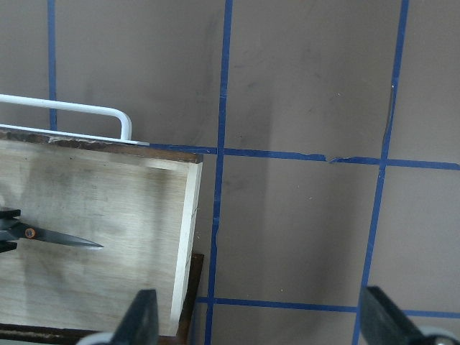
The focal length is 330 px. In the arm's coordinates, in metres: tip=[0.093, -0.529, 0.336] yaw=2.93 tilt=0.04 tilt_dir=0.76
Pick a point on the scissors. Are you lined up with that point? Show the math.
Scissors: at (13, 230)
Spot straight below the gripper: (245, 183)
Offset right in the picture ≈ -0.258 m
Offset up in the picture ≈ -0.025 m
Picture right, in the arm's axes = (cos(yaw), sin(yaw)) = (cos(2.93), sin(2.93)) = (-0.978, 0.210)
Picture up, in the arm's axes = (-sin(yaw), cos(yaw)) = (-0.210, -0.978)
Move = offset right * picture right + offset up * picture up = -0.258 * (-0.978, 0.210) + (-0.025) * (-0.210, -0.978) = (0.258, -0.030) m
Goal = tip + move = (0.093, -0.529) + (0.258, -0.030) = (0.351, -0.559) m
Distance to move = sqrt(0.258^2 + (-0.030)^2) = 0.260 m
Lined up (within 0.02 m)? 0.260 >= 0.02, so no
